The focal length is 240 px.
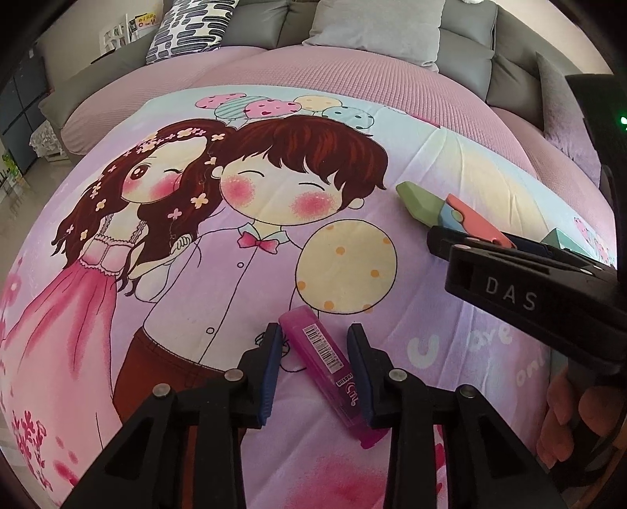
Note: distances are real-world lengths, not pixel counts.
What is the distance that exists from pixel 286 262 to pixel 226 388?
0.288 feet

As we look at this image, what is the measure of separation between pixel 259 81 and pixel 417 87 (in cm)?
30.0

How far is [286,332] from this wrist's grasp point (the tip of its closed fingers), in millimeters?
17

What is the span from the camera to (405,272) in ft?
0.471

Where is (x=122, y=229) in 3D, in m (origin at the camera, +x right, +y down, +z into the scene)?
(-0.147, -0.031, 0.143)

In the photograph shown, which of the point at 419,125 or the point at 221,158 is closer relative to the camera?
the point at 221,158

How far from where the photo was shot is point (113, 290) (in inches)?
4.74

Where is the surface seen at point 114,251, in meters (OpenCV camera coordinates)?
(-0.148, -0.013, 0.134)

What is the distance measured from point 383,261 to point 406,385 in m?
0.090

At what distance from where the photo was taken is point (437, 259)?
5.87 inches

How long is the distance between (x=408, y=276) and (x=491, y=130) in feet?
1.406

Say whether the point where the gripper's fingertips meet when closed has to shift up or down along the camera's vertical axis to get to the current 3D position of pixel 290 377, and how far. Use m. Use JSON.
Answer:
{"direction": "down", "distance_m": 0.019}

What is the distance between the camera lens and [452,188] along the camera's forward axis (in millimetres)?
183

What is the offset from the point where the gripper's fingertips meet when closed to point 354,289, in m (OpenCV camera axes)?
(0.025, -0.023, 0.007)

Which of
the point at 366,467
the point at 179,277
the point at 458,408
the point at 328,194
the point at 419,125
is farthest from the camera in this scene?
the point at 419,125

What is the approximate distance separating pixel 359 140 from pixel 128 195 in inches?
8.45

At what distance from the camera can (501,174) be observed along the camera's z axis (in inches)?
8.34

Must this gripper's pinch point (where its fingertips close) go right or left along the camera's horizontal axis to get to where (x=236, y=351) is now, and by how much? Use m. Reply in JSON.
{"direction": "left", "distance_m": 0.039}

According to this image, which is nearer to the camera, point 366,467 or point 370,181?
point 366,467

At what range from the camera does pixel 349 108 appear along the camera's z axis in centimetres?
23.8

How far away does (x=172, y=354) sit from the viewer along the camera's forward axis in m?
0.109

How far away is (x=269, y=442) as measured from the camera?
9.4 centimetres

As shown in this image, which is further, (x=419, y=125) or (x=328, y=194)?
(x=419, y=125)

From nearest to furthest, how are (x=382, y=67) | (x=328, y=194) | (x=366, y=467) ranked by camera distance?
(x=366, y=467) < (x=328, y=194) < (x=382, y=67)

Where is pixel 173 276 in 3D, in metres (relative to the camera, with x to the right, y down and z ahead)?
(-0.086, 0.004, 0.132)

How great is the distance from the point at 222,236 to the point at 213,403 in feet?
0.364

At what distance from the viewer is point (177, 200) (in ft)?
0.513
